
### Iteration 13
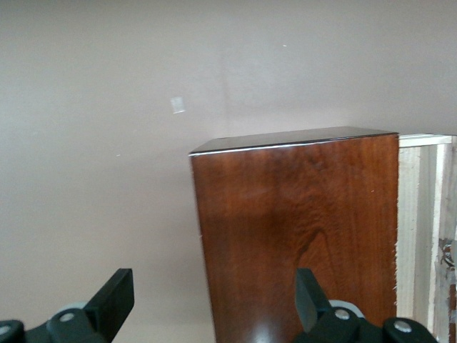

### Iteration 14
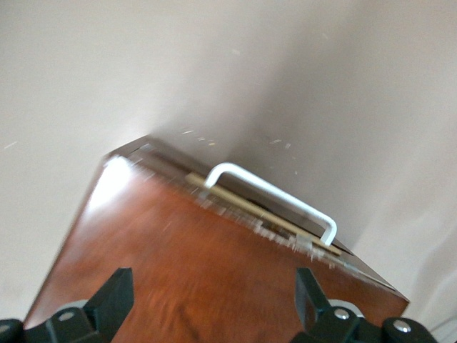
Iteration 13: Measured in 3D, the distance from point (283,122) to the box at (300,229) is 247mm.
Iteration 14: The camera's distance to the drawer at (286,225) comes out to 305mm.
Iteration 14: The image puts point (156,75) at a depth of 406mm.
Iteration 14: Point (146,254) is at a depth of 240mm.
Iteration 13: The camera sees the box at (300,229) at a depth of 360mm.
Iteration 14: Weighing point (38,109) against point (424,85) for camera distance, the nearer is point (38,109).
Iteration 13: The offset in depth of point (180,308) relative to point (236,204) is 279mm.
